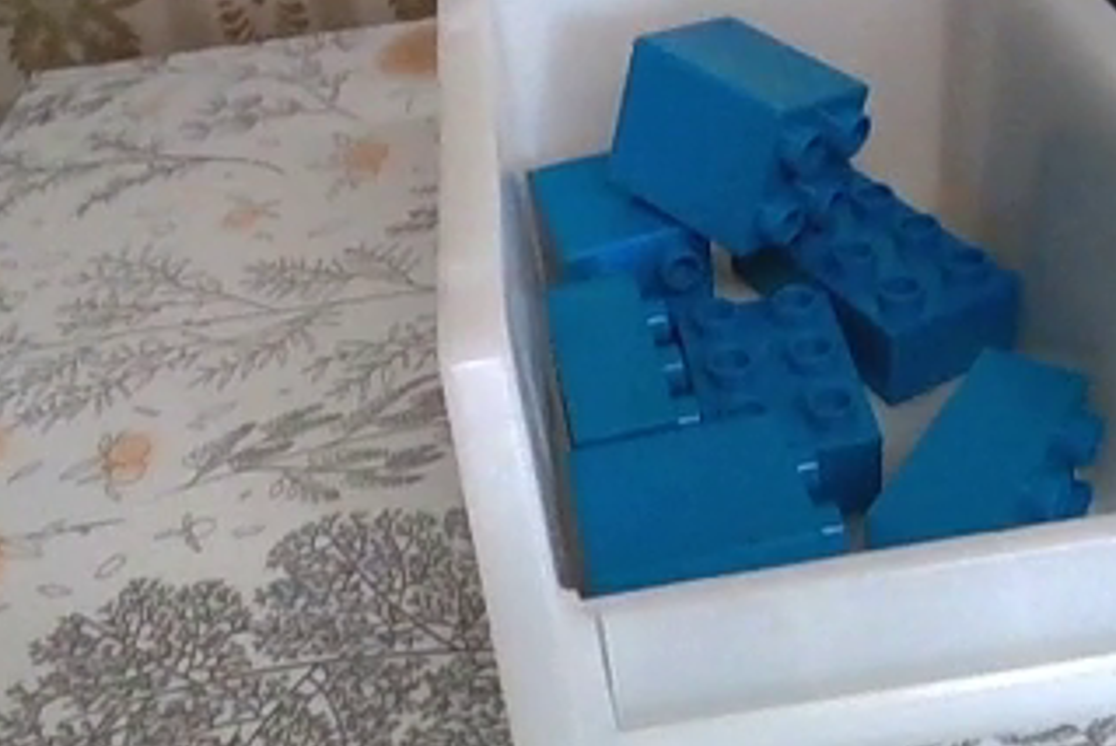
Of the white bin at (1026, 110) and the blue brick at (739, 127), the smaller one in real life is the blue brick.
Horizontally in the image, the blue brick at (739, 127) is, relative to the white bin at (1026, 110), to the left.
